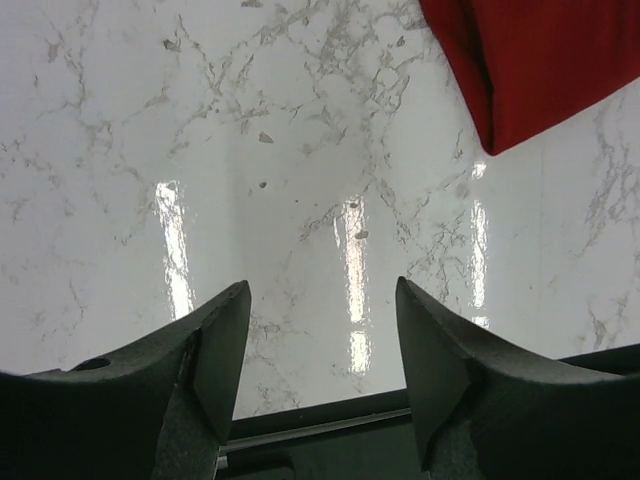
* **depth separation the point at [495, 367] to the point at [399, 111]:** 9.2 inches
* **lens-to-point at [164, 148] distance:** 10.6 inches
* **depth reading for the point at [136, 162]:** 10.5 inches
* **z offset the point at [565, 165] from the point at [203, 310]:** 9.2 inches
